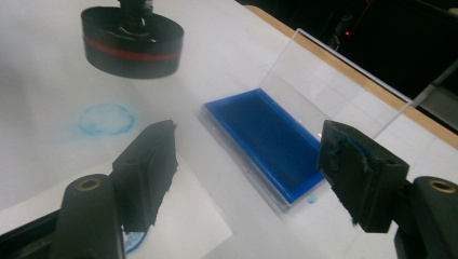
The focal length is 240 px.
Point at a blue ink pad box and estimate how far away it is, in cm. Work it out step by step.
Pixel: (273, 141)
Edges: (234, 96), (311, 187)
Size in the image = sqrt((311 - 234)^2 + (187 - 96)^2) = 119 px
Real size: about 12.9 cm
Depth = focal length * real size / size in the image = 240 * 12.9 / 119 = 26.0 cm
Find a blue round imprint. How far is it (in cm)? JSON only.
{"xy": [107, 119], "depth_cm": 22.9}
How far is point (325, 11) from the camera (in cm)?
153.5
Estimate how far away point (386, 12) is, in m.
1.485
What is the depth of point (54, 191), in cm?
17.0
